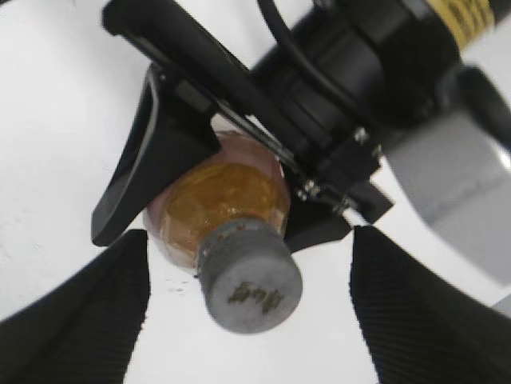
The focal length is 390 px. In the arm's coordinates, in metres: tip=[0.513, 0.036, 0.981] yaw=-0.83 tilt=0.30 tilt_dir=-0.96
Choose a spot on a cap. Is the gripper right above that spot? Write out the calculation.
Cap: pixel (249, 286)
Spot straight below the gripper: (253, 259)
Offset right in the picture ~ -0.006 m
Offset up in the picture ~ 0.001 m
Picture right, in the arm's axes = (cos(yaw), sin(yaw)) = (cos(-0.83), sin(-0.83)) = (0.675, -0.738)
Picture up, in the arm's axes = (-sin(yaw), cos(yaw)) = (0.738, 0.675)
Move = offset right * picture right + offset up * picture up = -0.006 * (0.675, -0.738) + 0.001 * (0.738, 0.675) = (-0.003, 0.005) m
Target = tip + move = (0.513, 0.036) + (-0.003, 0.005) = (0.510, 0.041) m
Length of the move = sqrt((-0.003)**2 + 0.005**2) = 0.006 m
Lined up (within 0.02 m)? 0.006 < 0.02, so yes
